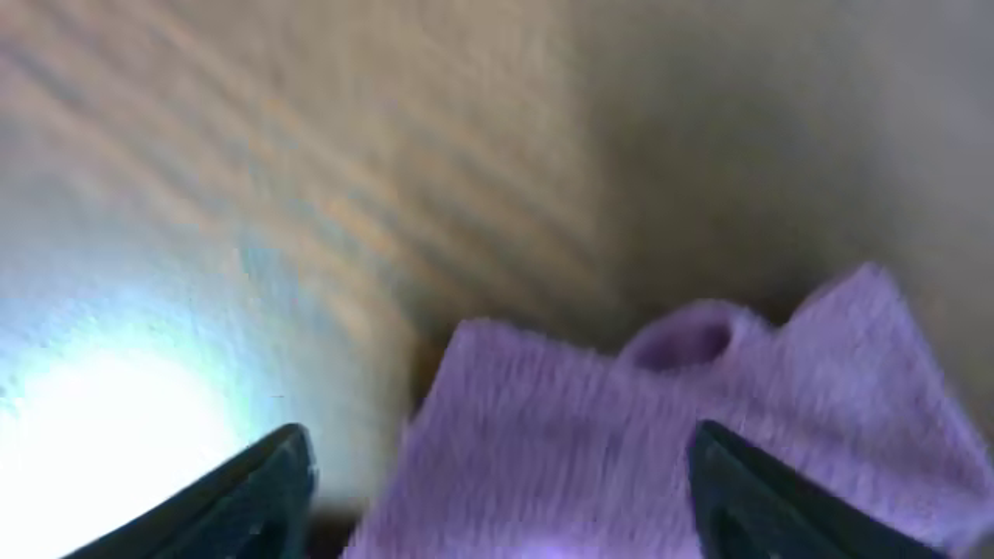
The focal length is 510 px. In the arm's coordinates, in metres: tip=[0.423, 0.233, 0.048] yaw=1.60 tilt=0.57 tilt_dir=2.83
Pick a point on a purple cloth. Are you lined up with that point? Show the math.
Purple cloth: at (544, 471)
Going straight down, the gripper lands at: (467, 432)
Offset right in the picture ≈ 0.018 m
Offset up in the picture ≈ -0.009 m
Picture right, in the arm's axes = (cos(yaw), sin(yaw)) = (cos(1.60), sin(1.60)) = (-0.029, 1.000)
Picture up, in the arm's axes = (-sin(yaw), cos(yaw)) = (-1.000, -0.029)
Move = offset right × picture right + offset up × picture up = 0.018 × (-0.029, 1.000) + (-0.009) × (-1.000, -0.029) = (0.008, 0.018) m
Goal = tip + move = (0.423, 0.233) + (0.008, 0.018) = (0.431, 0.251) m
Distance to move = √(0.008² + 0.018²) = 0.01970 m
Lined up (within 0.02 m)? 0.01970 < 0.02, so yes
